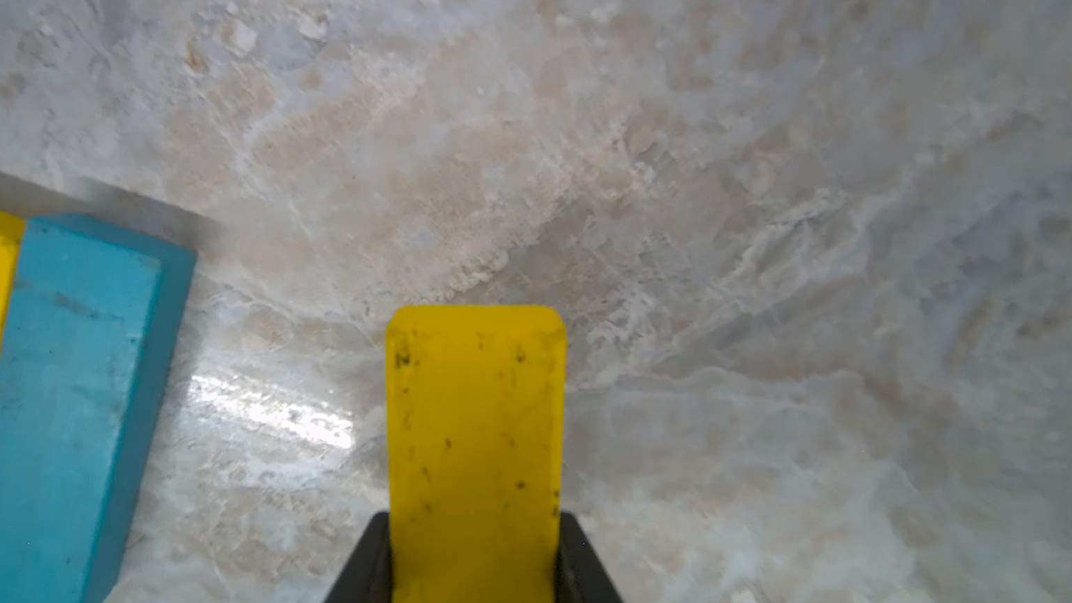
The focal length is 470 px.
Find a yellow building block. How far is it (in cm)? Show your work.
Pixel: (473, 360)
Opposite edges: (391, 497), (558, 497)
Size in the image = 558 - 391 = 167 px
Physical size ≈ 2.7 cm
Distance from the camera = focal length * physical size / size in the image = 470 * 2.7 / 167 = 7.6 cm
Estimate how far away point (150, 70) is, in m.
0.11
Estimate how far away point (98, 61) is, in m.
0.11
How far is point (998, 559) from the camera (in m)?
0.14
